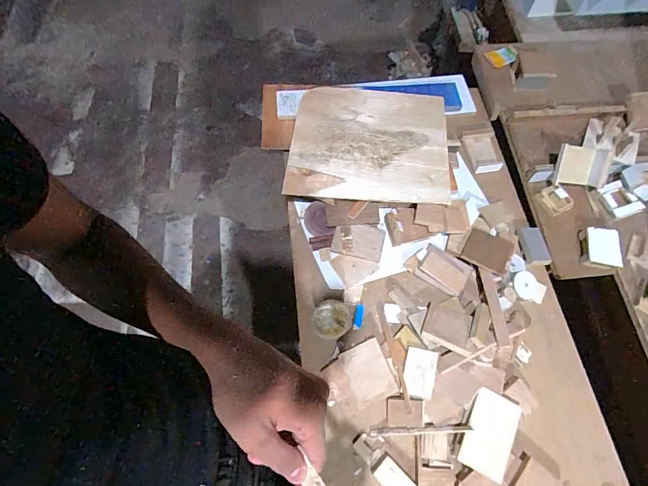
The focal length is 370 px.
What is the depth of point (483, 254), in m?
0.75
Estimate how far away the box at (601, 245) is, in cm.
76.2
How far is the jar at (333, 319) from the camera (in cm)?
68.5
